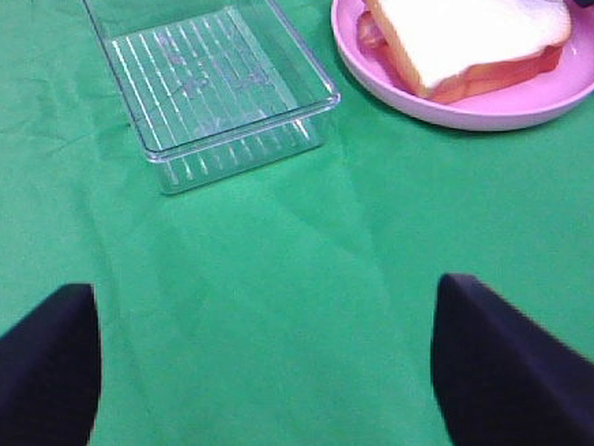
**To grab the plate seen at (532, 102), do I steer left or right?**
right

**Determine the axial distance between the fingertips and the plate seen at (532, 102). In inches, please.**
14.6 in

